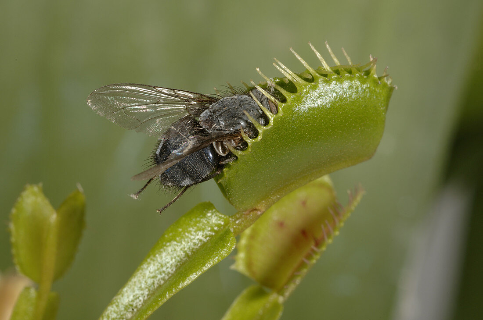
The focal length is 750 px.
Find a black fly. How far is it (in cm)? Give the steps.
Location: (183, 128)
Edge pixels: (88, 105), (254, 136)
Span in pixels = √((254 − 88)² + (136 − 105)²) = 169 px
True span ≈ 1.2 cm
Distance = focal length × true span ÷ span in pixels = 750 × 1.2 ÷ 169 = 5.3 cm
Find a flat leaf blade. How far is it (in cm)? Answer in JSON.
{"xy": [30, 231], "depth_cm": 5.2}
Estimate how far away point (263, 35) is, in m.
0.073
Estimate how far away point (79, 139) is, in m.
0.068
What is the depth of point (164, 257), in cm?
4.5
